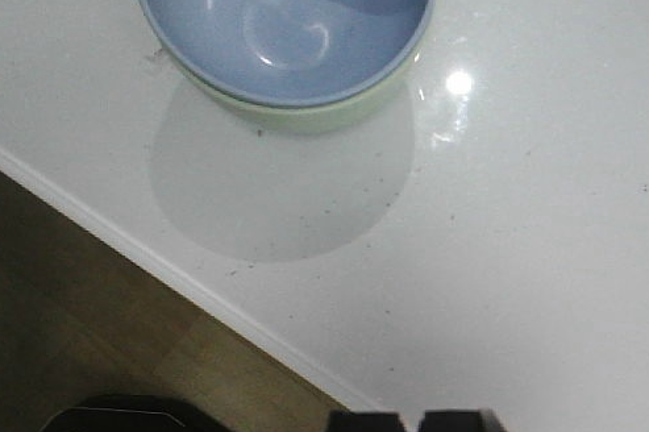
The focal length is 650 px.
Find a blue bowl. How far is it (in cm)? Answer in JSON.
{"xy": [267, 44], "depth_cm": 36.7}
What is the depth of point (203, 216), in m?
0.339
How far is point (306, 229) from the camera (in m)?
0.338
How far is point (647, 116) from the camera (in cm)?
36.0
